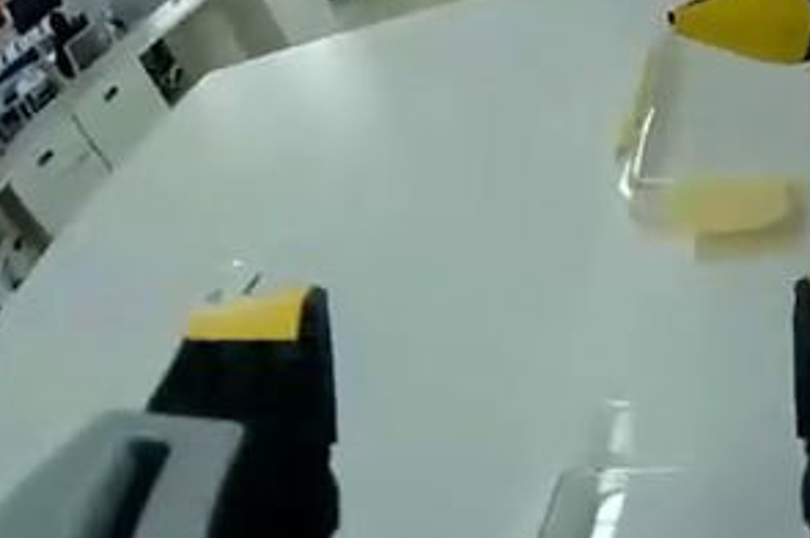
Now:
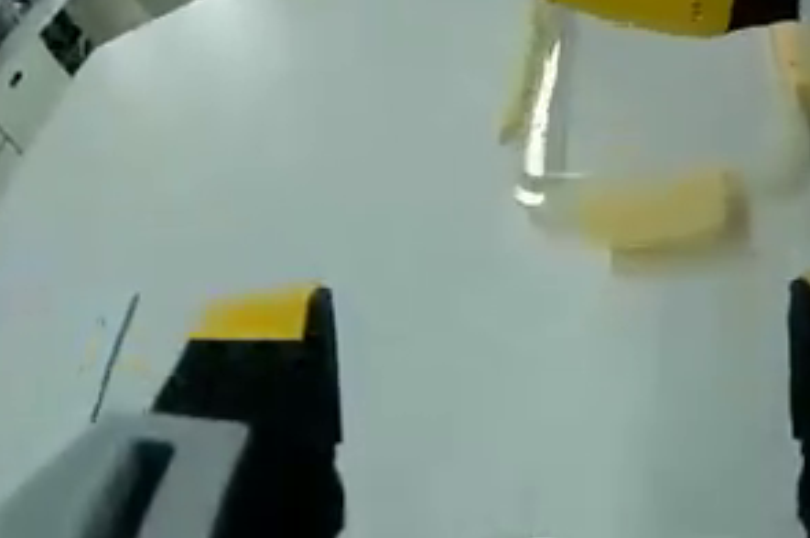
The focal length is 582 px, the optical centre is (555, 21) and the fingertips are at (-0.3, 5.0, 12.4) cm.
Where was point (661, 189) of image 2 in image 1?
[735, 192]
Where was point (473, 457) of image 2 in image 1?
[565, 402]
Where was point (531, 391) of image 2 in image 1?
[620, 345]
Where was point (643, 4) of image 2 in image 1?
[747, 38]
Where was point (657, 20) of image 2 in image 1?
[753, 50]
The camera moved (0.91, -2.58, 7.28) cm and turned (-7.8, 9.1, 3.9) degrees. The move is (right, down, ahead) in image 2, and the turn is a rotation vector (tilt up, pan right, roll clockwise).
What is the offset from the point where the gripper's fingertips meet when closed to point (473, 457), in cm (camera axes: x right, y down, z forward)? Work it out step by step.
Same point in image 1: (565, 402)
Lens distortion: too large to triangulate
Depth: about 17.5 cm
Right of the camera: about -3.2 cm
Down from the camera: about 16.7 cm
From the fingertips = (right, down, depth) - fingertips = (-3.2, 16.7, 17.5) - (-0.3, 5.0, 12.4) = (-2.9, 11.7, 5.1) cm
Between the fingers? no
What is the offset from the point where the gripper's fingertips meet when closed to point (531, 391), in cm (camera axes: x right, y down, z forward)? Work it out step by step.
Same point in image 1: (620, 345)
Lens distortion: too large to triangulate
Depth: about 19.1 cm
Right of the camera: about -0.9 cm
Down from the camera: about 14.2 cm
From the fingertips = (right, down, depth) - fingertips = (-0.9, 14.2, 19.1) - (-0.3, 5.0, 12.4) = (-0.6, 9.2, 6.7) cm
Between the fingers? no
